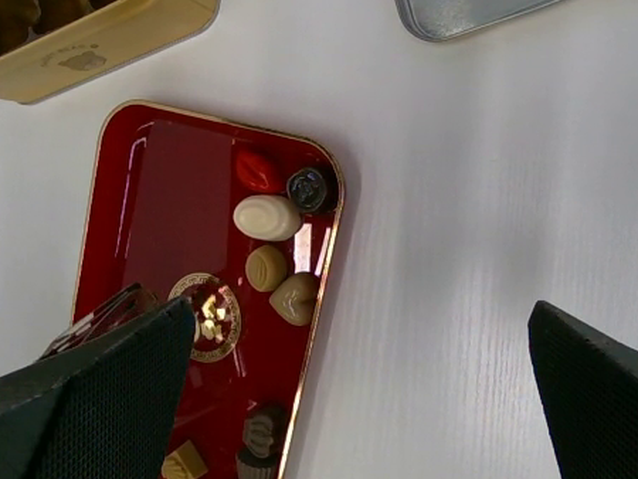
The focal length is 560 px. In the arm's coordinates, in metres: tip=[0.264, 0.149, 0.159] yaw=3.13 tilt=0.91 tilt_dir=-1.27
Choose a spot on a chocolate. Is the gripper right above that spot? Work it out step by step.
Chocolate: at (312, 189)
Going straight down, the gripper lands at: (468, 275)
Gap right in the picture ~ -0.079 m
Gap up in the picture ~ 0.044 m
Picture right, in the arm's axes = (cos(yaw), sin(yaw)) = (cos(3.13), sin(3.13)) = (-1.000, 0.012)
Picture up, in the arm's axes = (-sin(yaw), cos(yaw)) = (-0.012, -1.000)
Move = gap right * picture right + gap up * picture up = -0.079 * (-1.000, 0.012) + 0.044 * (-0.012, -1.000) = (0.078, -0.045) m
New position = tip + move = (0.264, 0.149) + (0.078, -0.045) = (0.342, 0.104) m
Length of the move = sqrt(0.078**2 + (-0.045)**2) = 0.090 m
Lined up (within 0.02 m)? 0.090 >= 0.02, so no
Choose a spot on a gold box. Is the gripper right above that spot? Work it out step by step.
Gold box: at (173, 4)
Going straight down, the gripper lands at: (468, 275)
Gap right in the picture ~ -0.150 m
Gap up in the picture ~ 0.142 m
Picture right, in the arm's axes = (cos(yaw), sin(yaw)) = (cos(3.13), sin(3.13)) = (-1.000, 0.012)
Picture up, in the arm's axes = (-sin(yaw), cos(yaw)) = (-0.012, -1.000)
Move = gap right * picture right + gap up * picture up = -0.150 * (-1.000, 0.012) + 0.142 * (-0.012, -1.000) = (0.148, -0.144) m
New position = tip + move = (0.264, 0.149) + (0.148, -0.144) = (0.412, 0.005) m
Length of the move = sqrt(0.148**2 + (-0.144)**2) = 0.206 m
Lined up (within 0.02 m)? 0.206 >= 0.02, so no
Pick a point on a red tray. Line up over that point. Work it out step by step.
Red tray: at (166, 193)
Going straight down, the gripper lands at: (468, 275)
Gap right in the picture ~ -0.187 m
Gap up in the picture ~ 0.044 m
Picture right, in the arm's axes = (cos(yaw), sin(yaw)) = (cos(3.13), sin(3.13)) = (-1.000, 0.012)
Picture up, in the arm's axes = (-sin(yaw), cos(yaw)) = (-0.012, -1.000)
Move = gap right * picture right + gap up * picture up = -0.187 * (-1.000, 0.012) + 0.044 * (-0.012, -1.000) = (0.186, -0.046) m
New position = tip + move = (0.264, 0.149) + (0.186, -0.046) = (0.450, 0.103) m
Length of the move = sqrt(0.186**2 + (-0.046)**2) = 0.192 m
Lined up already (within 0.02 m)? 0.192 >= 0.02, so no
